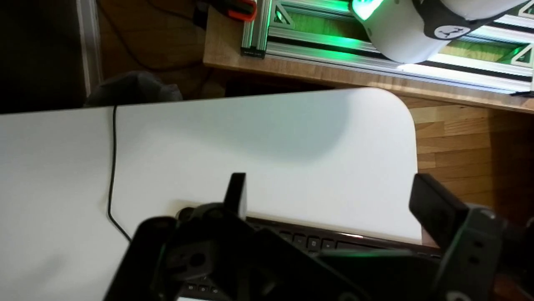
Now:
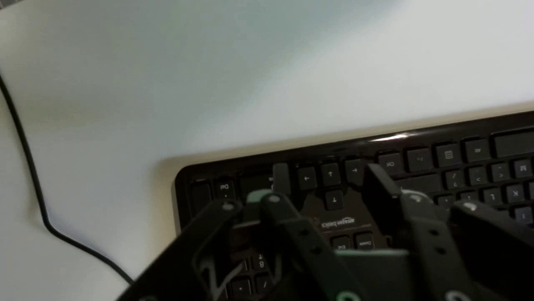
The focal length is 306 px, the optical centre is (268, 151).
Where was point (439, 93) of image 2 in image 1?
[321, 211]
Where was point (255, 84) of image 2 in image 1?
hidden
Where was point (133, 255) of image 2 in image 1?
hidden
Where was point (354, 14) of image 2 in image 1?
[292, 162]
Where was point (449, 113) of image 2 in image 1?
[323, 222]
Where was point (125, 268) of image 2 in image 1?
hidden
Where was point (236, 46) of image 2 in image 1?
[232, 158]
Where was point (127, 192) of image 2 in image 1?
[154, 210]
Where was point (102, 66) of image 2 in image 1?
[165, 146]
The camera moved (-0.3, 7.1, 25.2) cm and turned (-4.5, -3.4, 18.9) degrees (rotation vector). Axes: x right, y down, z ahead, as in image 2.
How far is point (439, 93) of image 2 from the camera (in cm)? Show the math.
Same point in image 1: (321, 211)
Lens distortion: small
Corrected for the turn = (321, 211) rotated by (4.5, 3.4, -18.9) degrees = (352, 164)
Shift in x = 352 - 439 = -87 px
Pixels from centre = 352 - 268 = 84 px
Depth = (focal length * move right - pixels from centre * move ahead) / shift = (306 * (-0.3) - 84 * 25.2) / (-87) = (-91.8 - 2116.8) / (-87) = -2208.6 / (-87) = 25.4 cm
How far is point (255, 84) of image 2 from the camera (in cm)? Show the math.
Same point in image 1: hidden, so can't triangulate
Depth ~ 24.9 cm
